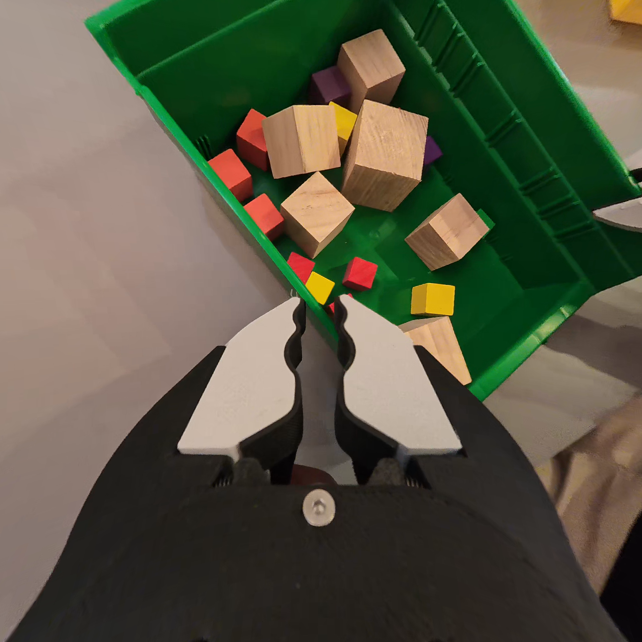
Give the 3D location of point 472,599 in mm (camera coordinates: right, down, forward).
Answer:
(22, 41, 39)

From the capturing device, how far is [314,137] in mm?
189

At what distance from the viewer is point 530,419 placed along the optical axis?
0.259 meters

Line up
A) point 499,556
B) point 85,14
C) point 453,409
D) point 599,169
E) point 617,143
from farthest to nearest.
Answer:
1. point 617,143
2. point 85,14
3. point 599,169
4. point 453,409
5. point 499,556

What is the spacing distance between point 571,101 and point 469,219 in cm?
8.0

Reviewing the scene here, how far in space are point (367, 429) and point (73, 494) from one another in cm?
25.1

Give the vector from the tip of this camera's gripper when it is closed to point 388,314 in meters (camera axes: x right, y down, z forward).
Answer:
(0.059, 0.005, 0.095)

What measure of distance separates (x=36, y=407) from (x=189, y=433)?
0.219 metres

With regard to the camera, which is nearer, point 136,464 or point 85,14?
point 136,464

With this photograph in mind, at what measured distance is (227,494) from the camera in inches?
2.00

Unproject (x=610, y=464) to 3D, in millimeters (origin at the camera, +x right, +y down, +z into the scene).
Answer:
(307, 153, 286)

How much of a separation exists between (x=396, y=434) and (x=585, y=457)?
0.375 m

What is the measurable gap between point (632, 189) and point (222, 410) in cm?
25.6

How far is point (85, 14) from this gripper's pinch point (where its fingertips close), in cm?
30.9

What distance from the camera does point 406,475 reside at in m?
0.062

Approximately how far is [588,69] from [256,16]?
37.6 cm

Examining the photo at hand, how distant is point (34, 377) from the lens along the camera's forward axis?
196 mm

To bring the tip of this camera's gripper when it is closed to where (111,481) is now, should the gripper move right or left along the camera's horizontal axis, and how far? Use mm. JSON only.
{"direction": "left", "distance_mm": 44}

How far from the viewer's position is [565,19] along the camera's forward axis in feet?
0.973

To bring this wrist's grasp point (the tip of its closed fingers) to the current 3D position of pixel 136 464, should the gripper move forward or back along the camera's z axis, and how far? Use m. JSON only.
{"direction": "back", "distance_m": 0.083}

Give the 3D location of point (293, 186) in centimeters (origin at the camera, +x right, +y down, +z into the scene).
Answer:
(-2.3, -11.3, 22.7)

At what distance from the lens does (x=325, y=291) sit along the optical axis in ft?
0.681

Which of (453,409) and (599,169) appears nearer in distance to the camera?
(453,409)

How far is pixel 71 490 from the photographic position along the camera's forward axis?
19.5 cm

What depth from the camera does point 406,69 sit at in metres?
0.215

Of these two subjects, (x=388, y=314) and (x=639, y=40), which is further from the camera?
(x=639, y=40)

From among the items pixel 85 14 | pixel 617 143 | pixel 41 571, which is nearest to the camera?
pixel 41 571
